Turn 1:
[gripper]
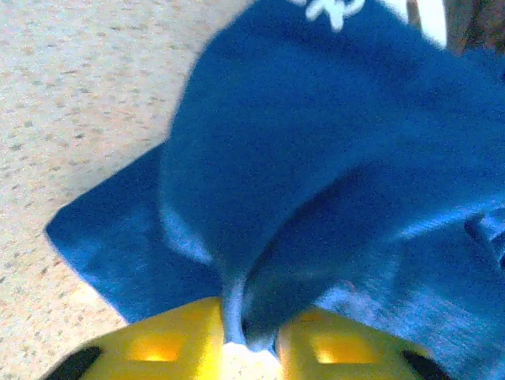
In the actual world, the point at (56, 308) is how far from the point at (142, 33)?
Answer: 169 mm
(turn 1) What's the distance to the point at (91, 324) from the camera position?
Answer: 195 mm
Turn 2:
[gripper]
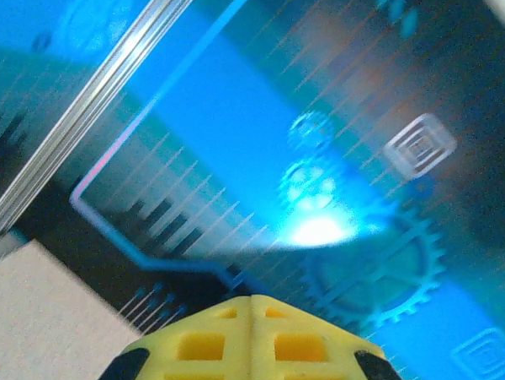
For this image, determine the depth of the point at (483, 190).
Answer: 606 mm
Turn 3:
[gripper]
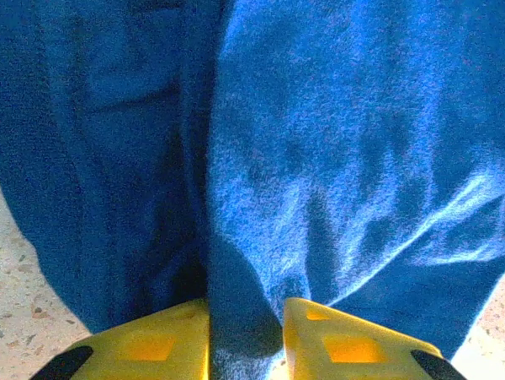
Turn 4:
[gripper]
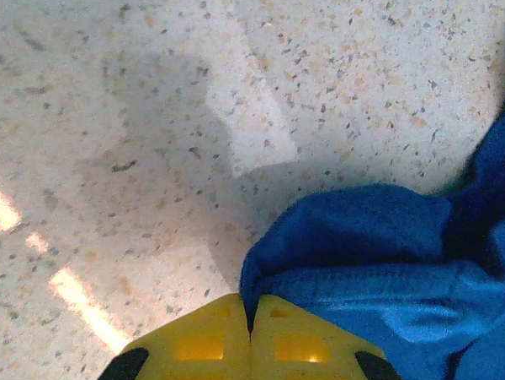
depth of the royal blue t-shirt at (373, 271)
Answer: 124 mm
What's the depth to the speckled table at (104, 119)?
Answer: 102 mm
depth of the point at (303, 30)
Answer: 110 mm
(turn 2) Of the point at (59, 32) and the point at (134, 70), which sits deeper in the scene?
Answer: the point at (134, 70)
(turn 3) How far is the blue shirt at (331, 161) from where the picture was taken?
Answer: 98 mm
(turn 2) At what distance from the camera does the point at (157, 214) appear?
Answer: 665 mm
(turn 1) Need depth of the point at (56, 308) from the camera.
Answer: 193 mm
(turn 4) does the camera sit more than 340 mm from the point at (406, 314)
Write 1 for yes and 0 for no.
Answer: 0
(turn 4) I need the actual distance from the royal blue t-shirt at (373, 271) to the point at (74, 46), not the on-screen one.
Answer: 126 mm
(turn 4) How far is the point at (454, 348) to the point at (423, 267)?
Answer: 65 mm
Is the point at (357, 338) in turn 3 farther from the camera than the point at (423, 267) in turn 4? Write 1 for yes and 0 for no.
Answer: 0
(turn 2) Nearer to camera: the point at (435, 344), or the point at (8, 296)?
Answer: the point at (8, 296)
